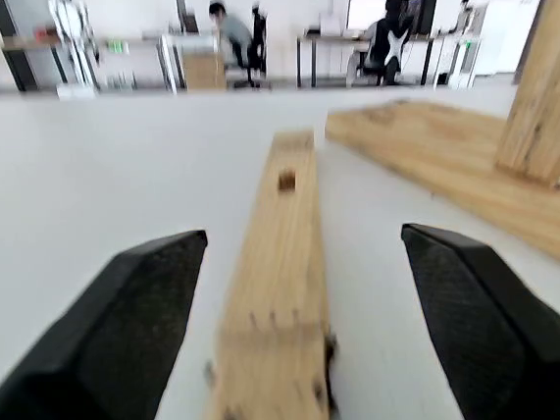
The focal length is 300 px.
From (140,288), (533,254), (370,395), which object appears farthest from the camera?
(533,254)

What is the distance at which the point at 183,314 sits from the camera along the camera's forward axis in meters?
0.080

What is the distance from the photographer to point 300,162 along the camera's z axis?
23.7cm

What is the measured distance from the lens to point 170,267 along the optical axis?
0.255ft

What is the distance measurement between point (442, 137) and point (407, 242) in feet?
0.879

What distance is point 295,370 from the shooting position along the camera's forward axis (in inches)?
3.63

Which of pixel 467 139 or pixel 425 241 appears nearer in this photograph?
pixel 425 241

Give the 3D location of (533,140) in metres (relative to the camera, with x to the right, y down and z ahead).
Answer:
(0.195, -0.053, 0.225)

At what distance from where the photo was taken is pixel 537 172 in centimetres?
22.7

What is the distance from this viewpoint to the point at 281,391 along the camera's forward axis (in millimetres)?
87

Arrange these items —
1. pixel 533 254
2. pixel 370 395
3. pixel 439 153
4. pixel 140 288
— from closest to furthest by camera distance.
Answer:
1. pixel 140 288
2. pixel 370 395
3. pixel 533 254
4. pixel 439 153

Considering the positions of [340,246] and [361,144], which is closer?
[340,246]

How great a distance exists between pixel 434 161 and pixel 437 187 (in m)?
0.041

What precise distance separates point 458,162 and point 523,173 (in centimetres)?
4.8

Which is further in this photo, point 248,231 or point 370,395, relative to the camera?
point 248,231

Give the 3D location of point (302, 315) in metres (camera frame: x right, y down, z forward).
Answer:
(0.009, 0.040, 0.109)

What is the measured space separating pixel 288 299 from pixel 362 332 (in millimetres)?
39

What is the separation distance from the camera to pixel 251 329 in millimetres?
105

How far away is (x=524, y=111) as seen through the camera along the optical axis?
0.227 meters

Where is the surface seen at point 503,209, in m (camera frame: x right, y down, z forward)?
(0.152, 0.000, 0.199)

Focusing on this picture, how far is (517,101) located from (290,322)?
0.254 metres

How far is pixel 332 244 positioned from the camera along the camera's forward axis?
0.585 feet

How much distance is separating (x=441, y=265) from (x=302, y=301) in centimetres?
5.7
